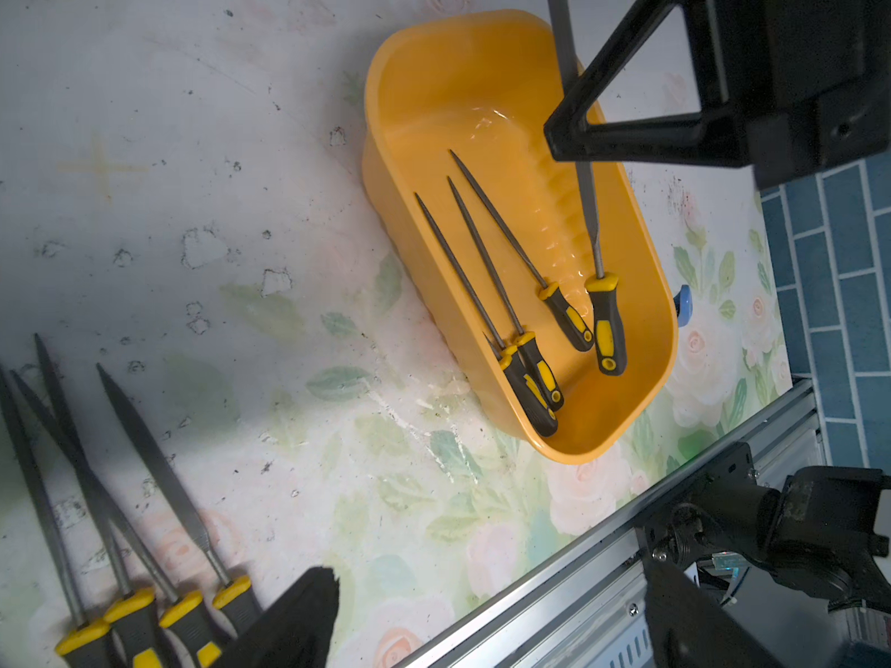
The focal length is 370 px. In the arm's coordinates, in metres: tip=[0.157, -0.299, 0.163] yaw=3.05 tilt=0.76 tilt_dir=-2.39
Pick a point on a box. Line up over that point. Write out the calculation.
Box: pixel (475, 87)
Going straight down, the gripper lands at: (355, 458)
Error right in the picture ≈ 0.068 m
Error up in the picture ≈ 0.229 m
Picture right, in the arm's axes = (cos(yaw), sin(yaw)) = (cos(3.05), sin(3.05)) = (-0.996, 0.091)
Picture up, in the arm's axes = (-sin(yaw), cos(yaw)) = (-0.091, -0.996)
Move = error right · picture right + error up · picture up = 0.068 · (-0.996, 0.091) + 0.229 · (-0.091, -0.996) = (-0.089, -0.222) m
New position = tip + move = (0.157, -0.299) + (-0.089, -0.222) = (0.068, -0.521) m
Distance to move = √((-0.089)² + (-0.222)²) = 0.239 m
Lined up before moving (within 0.02 m)? 0.239 ≥ 0.02, so no
